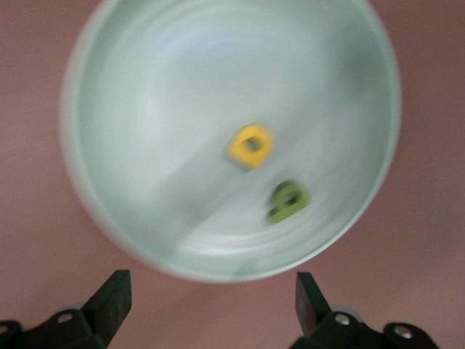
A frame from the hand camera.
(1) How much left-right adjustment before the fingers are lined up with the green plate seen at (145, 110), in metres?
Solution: Left 0.044m
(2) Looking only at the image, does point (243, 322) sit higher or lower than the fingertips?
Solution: Lower
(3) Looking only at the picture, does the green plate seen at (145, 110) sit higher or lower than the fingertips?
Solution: Higher
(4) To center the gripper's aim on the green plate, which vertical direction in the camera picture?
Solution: Up
